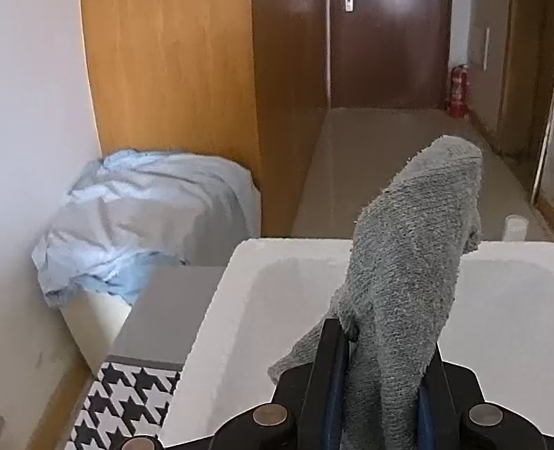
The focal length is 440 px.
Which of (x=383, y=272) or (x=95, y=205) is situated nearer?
(x=383, y=272)

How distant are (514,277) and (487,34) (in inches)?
123.30

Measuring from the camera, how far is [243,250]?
22.8cm

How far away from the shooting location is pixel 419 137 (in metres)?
2.997

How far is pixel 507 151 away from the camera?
8.395ft

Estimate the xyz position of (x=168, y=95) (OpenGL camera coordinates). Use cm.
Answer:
(-35.9, 40.5, -132.6)

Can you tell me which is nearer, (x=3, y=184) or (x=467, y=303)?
(x=467, y=303)

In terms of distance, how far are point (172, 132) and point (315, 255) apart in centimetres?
126.8

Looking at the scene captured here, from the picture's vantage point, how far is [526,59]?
223.4cm

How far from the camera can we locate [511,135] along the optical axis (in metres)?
2.502

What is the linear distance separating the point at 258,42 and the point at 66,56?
62.2 cm

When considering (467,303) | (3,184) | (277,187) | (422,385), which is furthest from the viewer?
(277,187)

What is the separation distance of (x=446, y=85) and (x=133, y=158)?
118.03 inches

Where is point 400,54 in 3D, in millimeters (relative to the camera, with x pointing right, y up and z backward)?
(1007, 1466, -3408)

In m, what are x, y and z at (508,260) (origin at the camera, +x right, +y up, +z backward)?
(0.117, -0.019, -0.200)

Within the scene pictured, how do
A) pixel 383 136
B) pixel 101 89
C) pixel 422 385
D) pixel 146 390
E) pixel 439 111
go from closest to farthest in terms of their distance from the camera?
pixel 422 385, pixel 146 390, pixel 101 89, pixel 383 136, pixel 439 111

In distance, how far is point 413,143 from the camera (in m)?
2.878

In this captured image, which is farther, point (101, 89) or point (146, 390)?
point (101, 89)

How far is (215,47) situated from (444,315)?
1.279 metres

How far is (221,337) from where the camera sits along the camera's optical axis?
173 millimetres

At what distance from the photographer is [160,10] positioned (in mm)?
1189

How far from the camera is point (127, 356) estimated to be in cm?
39.0

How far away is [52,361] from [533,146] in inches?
105.07
